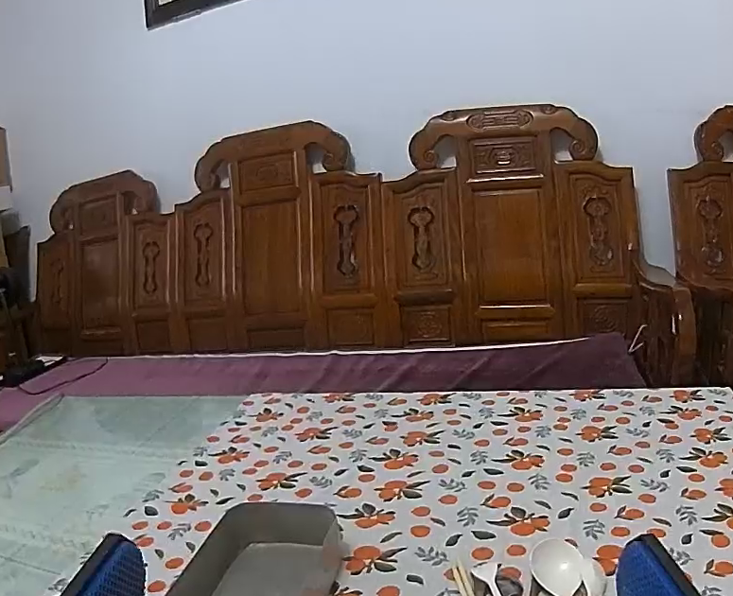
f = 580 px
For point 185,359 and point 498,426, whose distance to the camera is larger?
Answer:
point 185,359
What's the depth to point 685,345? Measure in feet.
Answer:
about 3 feet
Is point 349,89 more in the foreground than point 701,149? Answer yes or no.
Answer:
no
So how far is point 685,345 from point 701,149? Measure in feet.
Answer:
about 3 feet
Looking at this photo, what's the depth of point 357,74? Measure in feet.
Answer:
about 5 feet
